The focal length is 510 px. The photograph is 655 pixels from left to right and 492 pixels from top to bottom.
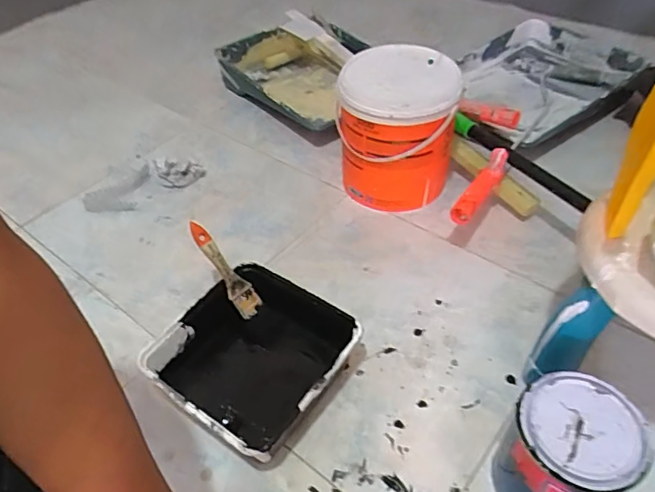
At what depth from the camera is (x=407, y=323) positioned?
677 mm

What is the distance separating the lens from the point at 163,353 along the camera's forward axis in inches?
24.40

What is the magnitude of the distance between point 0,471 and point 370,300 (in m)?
0.45

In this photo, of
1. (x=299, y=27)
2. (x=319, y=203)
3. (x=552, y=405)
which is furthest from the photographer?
(x=299, y=27)

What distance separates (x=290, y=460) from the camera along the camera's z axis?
56.1 cm

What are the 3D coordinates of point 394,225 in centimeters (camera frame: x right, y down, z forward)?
(10.5, -3.1, 80.5)

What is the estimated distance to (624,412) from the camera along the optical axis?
1.463 ft

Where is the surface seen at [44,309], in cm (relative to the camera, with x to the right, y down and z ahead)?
(-16.8, 3.8, 30.4)

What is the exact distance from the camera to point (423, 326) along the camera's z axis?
67.3 cm

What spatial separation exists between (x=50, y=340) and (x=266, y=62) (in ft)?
3.19

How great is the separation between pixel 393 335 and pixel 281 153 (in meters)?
0.43

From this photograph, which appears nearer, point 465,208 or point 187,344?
point 187,344

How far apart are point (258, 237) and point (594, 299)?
492 millimetres

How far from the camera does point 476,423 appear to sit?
0.58 metres

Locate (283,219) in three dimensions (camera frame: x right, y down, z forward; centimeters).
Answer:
(-7.1, -4.3, 83.0)

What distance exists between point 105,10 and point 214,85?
609 millimetres

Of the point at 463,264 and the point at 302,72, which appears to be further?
the point at 302,72

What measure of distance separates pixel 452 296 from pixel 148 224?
0.49 meters

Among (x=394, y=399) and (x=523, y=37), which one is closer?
(x=394, y=399)

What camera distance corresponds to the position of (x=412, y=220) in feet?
2.65

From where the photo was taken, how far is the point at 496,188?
784mm

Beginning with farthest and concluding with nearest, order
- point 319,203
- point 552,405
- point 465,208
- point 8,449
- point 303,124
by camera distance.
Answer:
point 303,124
point 319,203
point 465,208
point 552,405
point 8,449

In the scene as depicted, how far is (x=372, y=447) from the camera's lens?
56.5 centimetres
